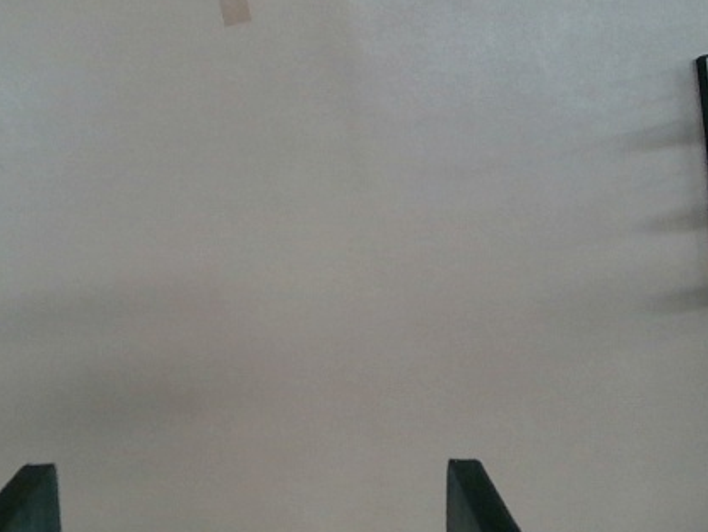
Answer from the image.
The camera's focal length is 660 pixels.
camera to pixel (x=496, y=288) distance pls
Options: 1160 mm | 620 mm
620 mm
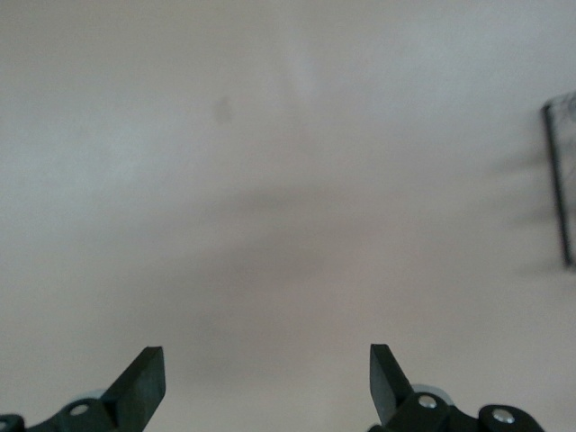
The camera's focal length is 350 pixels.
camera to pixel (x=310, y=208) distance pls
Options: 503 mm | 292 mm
503 mm
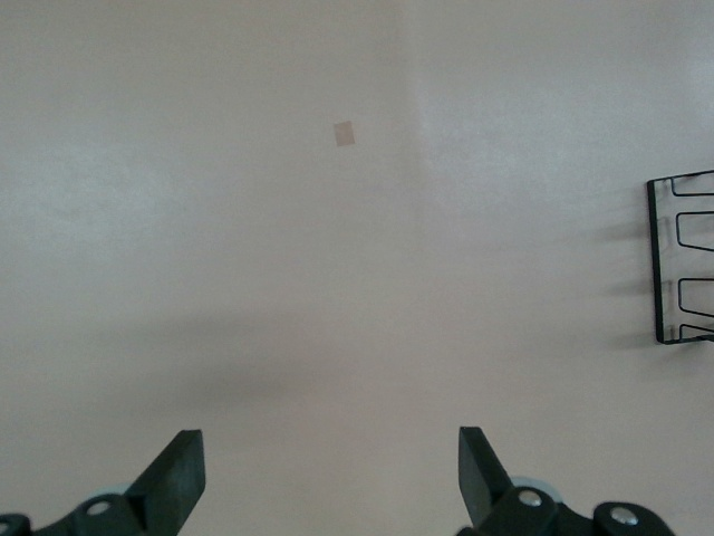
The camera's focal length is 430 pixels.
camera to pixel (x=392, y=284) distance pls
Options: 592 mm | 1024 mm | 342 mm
592 mm
